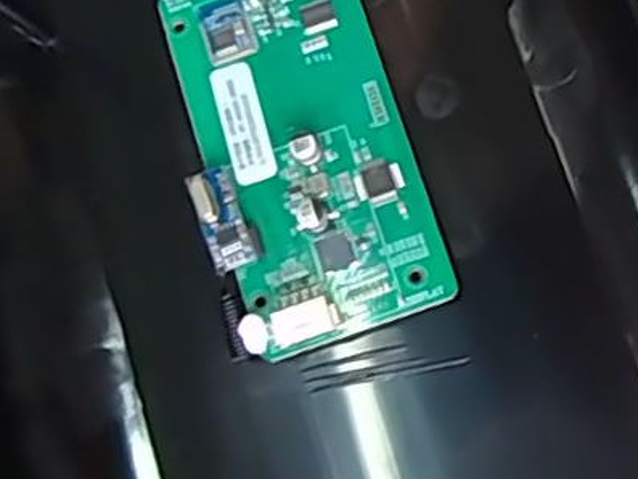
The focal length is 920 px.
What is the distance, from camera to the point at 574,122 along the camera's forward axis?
215 millimetres

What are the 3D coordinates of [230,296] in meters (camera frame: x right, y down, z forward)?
(-0.019, 0.013, 0.216)

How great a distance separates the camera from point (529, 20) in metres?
0.221

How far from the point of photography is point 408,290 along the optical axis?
0.209 m

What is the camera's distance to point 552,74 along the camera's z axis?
0.714 ft

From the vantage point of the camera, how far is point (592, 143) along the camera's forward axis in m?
0.213

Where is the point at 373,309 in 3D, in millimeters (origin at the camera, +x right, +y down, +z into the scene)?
(13, 16, 210)

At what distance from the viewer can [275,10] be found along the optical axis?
0.227 m

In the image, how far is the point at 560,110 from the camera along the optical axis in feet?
0.712

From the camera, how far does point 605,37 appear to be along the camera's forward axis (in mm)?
209

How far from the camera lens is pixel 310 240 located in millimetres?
214
